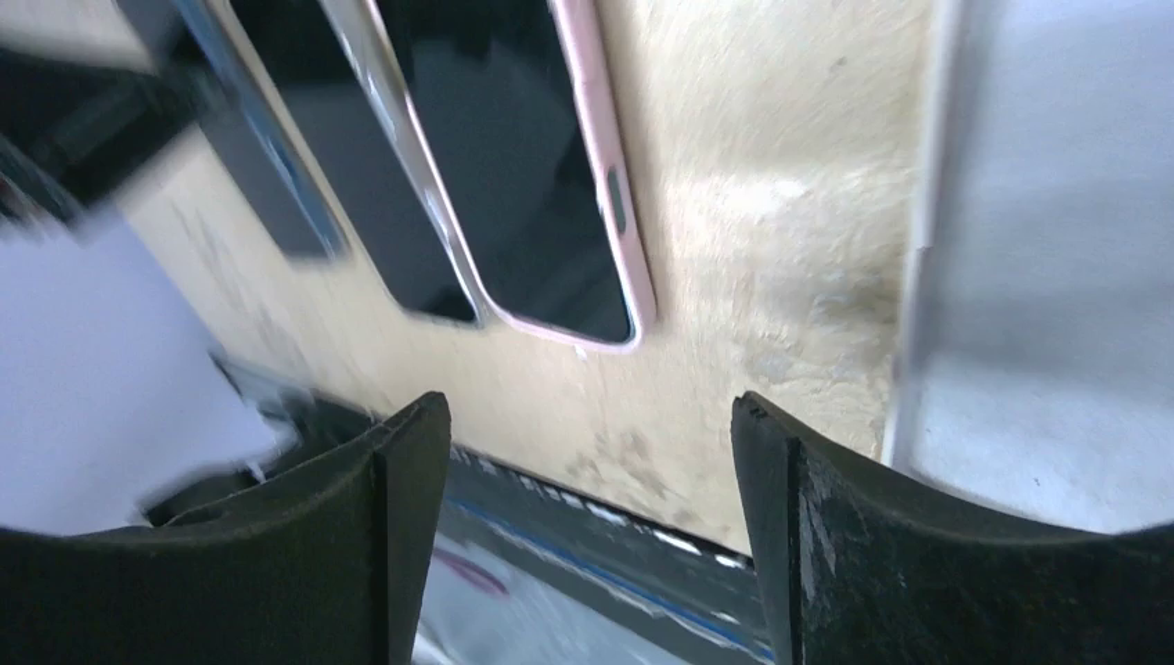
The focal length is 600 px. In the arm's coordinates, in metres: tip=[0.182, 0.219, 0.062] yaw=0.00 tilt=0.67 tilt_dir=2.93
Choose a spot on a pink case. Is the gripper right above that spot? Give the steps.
Pink case: pixel (629, 252)
Spot straight below the gripper: (701, 296)
Gap right in the picture ≈ -0.022 m
Gap up in the picture ≈ 0.011 m
Picture right, in the arm's axes = (cos(yaw), sin(yaw)) = (cos(0.00), sin(0.00)) = (1.000, 0.000)
Picture up, in the arm's axes = (-sin(yaw), cos(yaw)) = (0.000, 1.000)
Move = gap right × picture right + gap up × picture up = -0.022 × (1.000, 0.000) + 0.011 × (0.000, 1.000) = (-0.022, 0.011) m
New position = tip + move = (0.182, 0.219) + (-0.022, 0.011) = (0.160, 0.230) m
Distance to move = √((-0.022)² + 0.011²) = 0.025 m
Lined up (within 0.02 m)? 0.025 ≥ 0.02, so no
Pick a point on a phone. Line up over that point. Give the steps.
Phone: pixel (503, 68)
Spot straight below the gripper: (701, 296)
Gap right in the picture ≈ -0.062 m
Gap up in the picture ≈ 0.056 m
Picture right, in the arm's axes = (cos(yaw), sin(yaw)) = (cos(0.00), sin(0.00)) = (1.000, 0.000)
Picture up, in the arm's axes = (-sin(yaw), cos(yaw)) = (0.000, 1.000)
Move = gap right × picture right + gap up × picture up = -0.062 × (1.000, 0.000) + 0.056 × (0.000, 1.000) = (-0.062, 0.056) m
New position = tip + move = (0.182, 0.219) + (-0.062, 0.056) = (0.120, 0.275) m
Distance to move = √((-0.062)² + 0.056²) = 0.084 m
Lined up before moving (within 0.02 m)? 0.084 ≥ 0.02, so no
